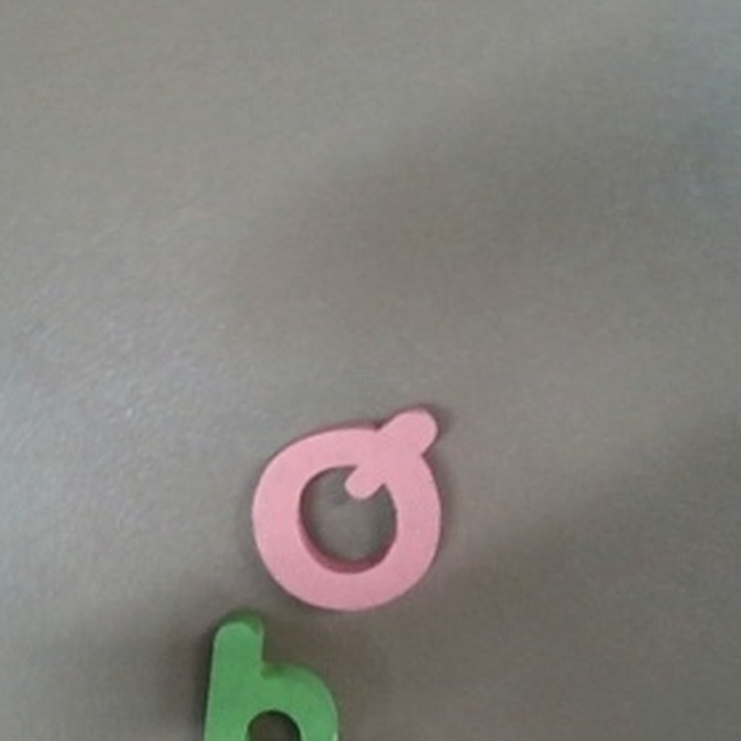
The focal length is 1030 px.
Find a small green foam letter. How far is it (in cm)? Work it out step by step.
Location: (250, 689)
Opposite edges: (207, 702), (336, 716)
Size in pixels = sqrt((336 - 207)^2 + (716 - 702)^2) = 130 px
Actual size: about 2.3 cm
Depth = focal length * actual size / size in pixels = 1030 * 2.3 / 130 = 18.2 cm
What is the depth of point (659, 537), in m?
0.182
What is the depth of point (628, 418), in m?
0.180
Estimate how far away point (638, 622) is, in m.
0.184
